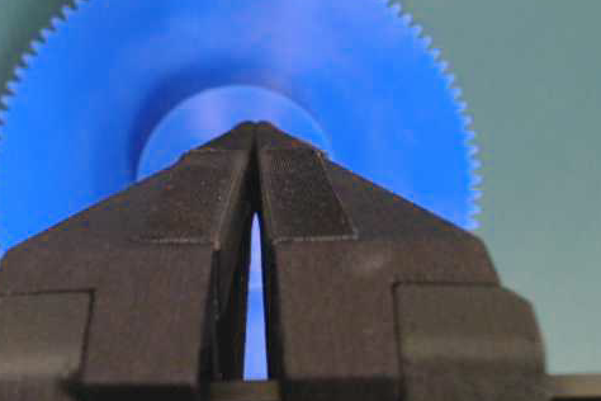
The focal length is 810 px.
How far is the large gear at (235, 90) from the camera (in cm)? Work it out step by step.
Physical span ≈ 14.5 cm
Opposite edges: (2, 105), (451, 78)
Apparent span = √((451 - 2)² + (105 - 78)²) = 450 px
Depth = focal length × physical span / apparent span = 810 × 14.5 / 450 = 26.1 cm
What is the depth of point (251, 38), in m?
0.262
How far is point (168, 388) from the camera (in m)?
0.076
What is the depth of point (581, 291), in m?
0.276
